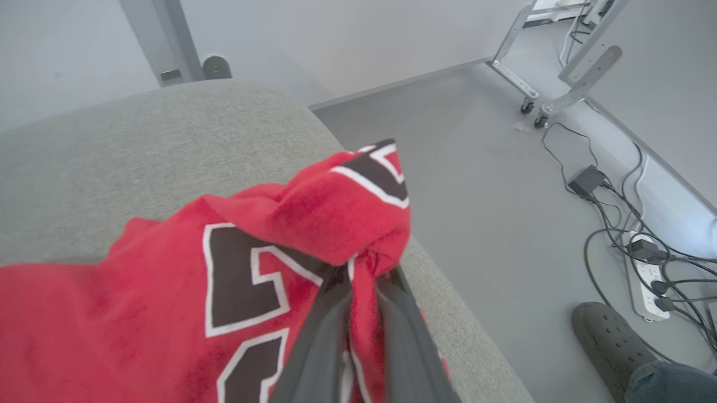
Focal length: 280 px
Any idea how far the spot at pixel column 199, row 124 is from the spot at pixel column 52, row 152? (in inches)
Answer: 5.1 in.
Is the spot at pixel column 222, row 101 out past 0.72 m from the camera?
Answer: No.
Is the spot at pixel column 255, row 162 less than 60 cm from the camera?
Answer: Yes.
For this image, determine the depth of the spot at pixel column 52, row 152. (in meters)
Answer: 0.241 m.
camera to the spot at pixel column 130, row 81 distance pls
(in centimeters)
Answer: 37.7 cm.
